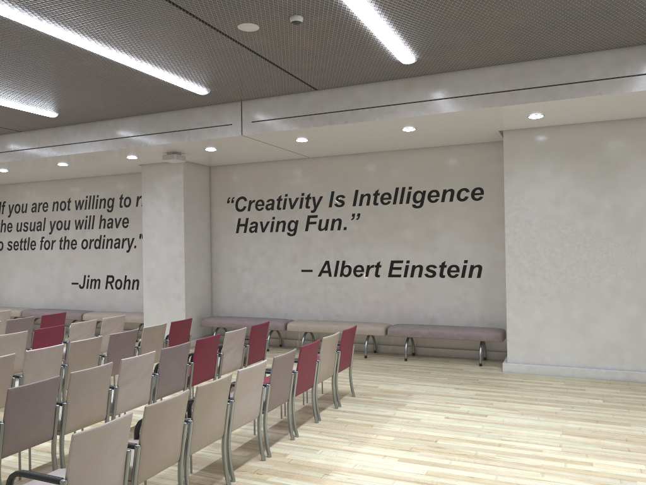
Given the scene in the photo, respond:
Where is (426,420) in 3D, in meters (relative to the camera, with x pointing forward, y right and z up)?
(5.93, 1.10, -1.88)

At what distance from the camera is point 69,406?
14.8 ft

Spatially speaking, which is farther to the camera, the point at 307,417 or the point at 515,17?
the point at 307,417

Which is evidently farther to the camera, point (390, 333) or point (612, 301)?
point (390, 333)

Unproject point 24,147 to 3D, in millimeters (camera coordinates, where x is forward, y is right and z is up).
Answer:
(9995, -5325, 1705)

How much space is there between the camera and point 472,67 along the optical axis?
6.79 m

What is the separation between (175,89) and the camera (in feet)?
24.7

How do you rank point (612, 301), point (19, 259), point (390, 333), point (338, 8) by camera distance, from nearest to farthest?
point (338, 8), point (612, 301), point (390, 333), point (19, 259)

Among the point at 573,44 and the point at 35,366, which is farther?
the point at 573,44

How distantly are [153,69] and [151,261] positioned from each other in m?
5.00

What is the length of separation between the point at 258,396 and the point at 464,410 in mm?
2666

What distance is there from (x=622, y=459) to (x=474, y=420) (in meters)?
1.47

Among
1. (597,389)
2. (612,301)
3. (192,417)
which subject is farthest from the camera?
(612,301)

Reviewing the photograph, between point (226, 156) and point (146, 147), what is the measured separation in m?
1.50

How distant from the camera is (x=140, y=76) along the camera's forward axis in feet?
22.6

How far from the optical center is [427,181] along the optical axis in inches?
372

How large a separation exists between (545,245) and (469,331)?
1748 millimetres

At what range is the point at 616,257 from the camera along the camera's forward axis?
24.8 feet

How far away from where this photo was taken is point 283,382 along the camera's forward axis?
519 centimetres

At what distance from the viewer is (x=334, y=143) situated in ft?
29.1

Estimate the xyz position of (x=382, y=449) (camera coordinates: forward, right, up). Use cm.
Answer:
(511, 54, -189)

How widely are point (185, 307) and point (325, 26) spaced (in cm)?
656

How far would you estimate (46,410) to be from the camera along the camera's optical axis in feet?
14.1
